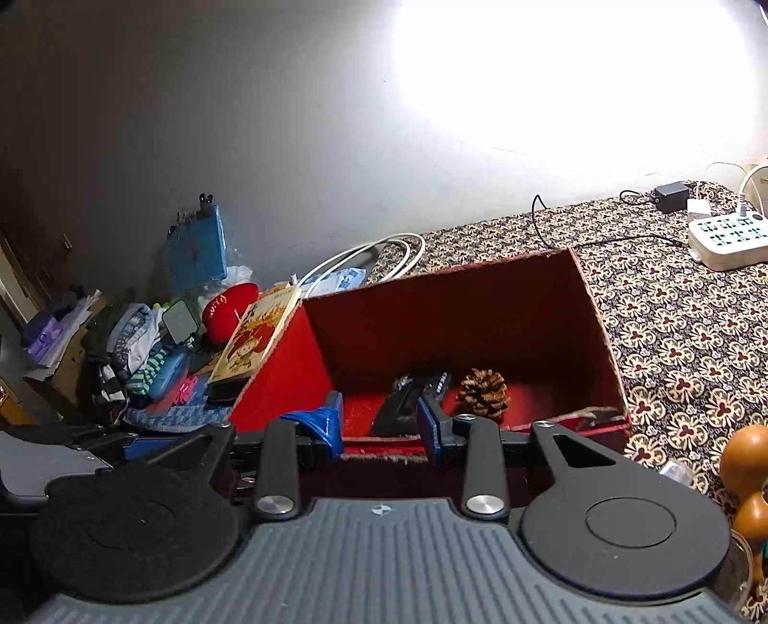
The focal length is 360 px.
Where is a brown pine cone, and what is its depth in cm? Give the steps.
Location: (483, 393)
Endpoints: (459, 387), (509, 400)
Apparent size = sqrt((509 - 459)**2 + (400 - 387)**2) = 52 px
True size ~ 4.8 cm
Distance = focal length * true size / apparent size = 360 * 4.8 / 52 = 33.2 cm
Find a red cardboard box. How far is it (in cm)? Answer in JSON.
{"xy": [598, 337], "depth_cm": 20.6}
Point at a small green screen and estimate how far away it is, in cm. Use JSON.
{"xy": [407, 402], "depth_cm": 35.0}
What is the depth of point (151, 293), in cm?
108.7
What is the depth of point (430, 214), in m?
0.70
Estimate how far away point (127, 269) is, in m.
1.05
